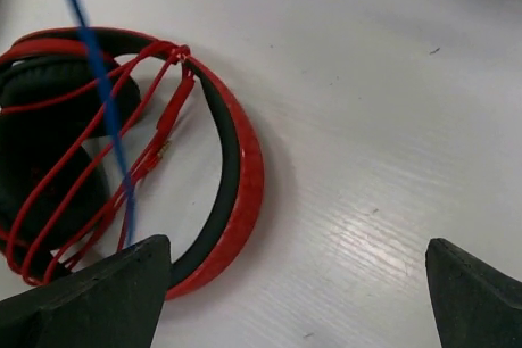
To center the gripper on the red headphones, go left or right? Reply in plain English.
Horizontally, the red headphones are offset from the gripper to the left.

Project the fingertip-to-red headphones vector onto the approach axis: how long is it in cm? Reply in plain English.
Measured along the approach axis, the fingertips are short of the red headphones by 8.3 cm.

